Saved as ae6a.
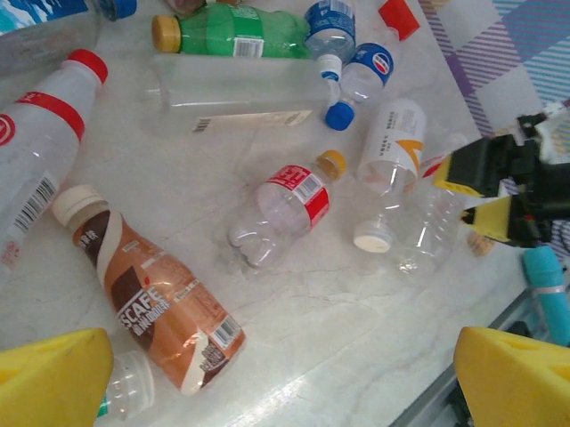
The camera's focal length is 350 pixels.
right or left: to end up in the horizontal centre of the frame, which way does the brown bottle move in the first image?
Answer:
Right.
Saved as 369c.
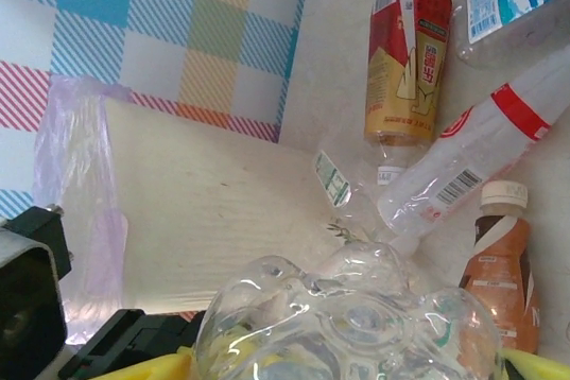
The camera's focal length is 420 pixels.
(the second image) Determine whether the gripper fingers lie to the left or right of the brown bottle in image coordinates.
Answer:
Left.
